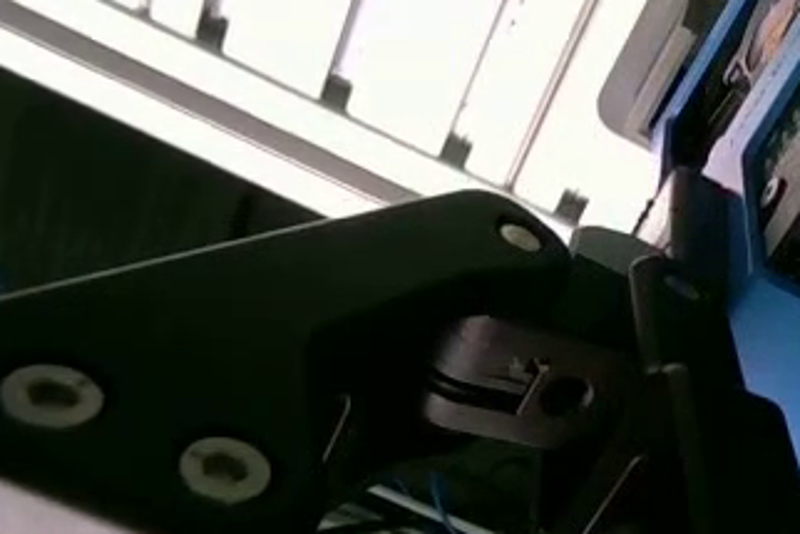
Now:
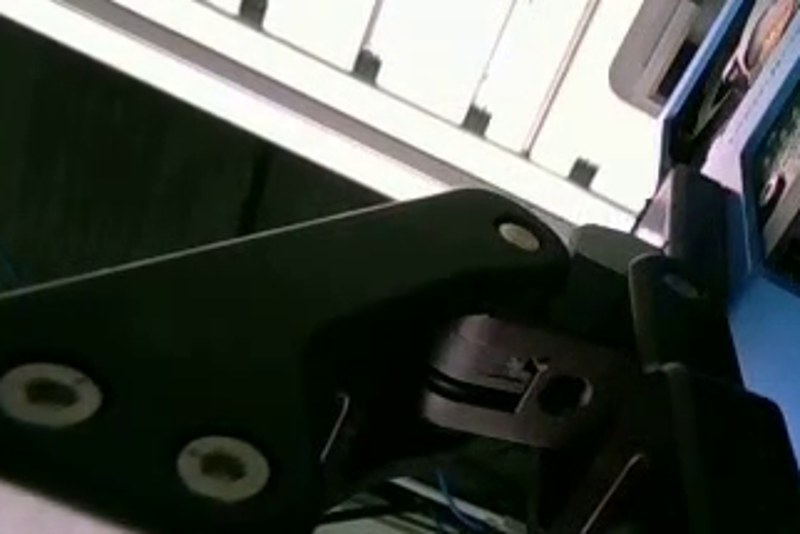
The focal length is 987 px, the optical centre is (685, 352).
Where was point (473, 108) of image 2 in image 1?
[452, 137]
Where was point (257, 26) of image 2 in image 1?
[216, 50]
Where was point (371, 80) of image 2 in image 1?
[341, 108]
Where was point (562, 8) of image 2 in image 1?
[547, 31]
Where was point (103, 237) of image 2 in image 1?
[92, 246]
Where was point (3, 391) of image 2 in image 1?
on the gripper
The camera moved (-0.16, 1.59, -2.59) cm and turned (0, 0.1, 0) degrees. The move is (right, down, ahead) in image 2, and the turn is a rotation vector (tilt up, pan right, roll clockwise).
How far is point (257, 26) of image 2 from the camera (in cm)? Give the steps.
Same point in image 1: (216, 50)
Lens distortion: small
With the camera's turn undone = (216, 50) rotated by (0, -0.1, 0) degrees = (214, 50)
Disparity in x = 214 − 257 = -43 px
Pixels from centre = 214 − 685 = -471 px
Depth = (focal length × move right − pixels from centre × move ahead) / disparity = (987 × (-0.16) − (-471) × (-2.59)) / (-43) = (-157.92 − 1219.89) / (-43) = -1377.81 / (-43) = 32.0 cm
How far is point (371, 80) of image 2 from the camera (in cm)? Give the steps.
Same point in image 1: (341, 108)
Lens distortion: small
With the camera's turn undone = (341, 108) rotated by (0, -0.1, 0) degrees = (339, 108)
Disparity in x = 339 − 371 = -32 px
Pixels from centre = 339 − 685 = -346 px
Depth = (focal length × move right − pixels from centre × move ahead) / disparity = (987 × (-0.16) − (-346) × (-2.59)) / (-32) = (-157.92 − 896.14) / (-32) = -1054.06 / (-32) = 32.9 cm
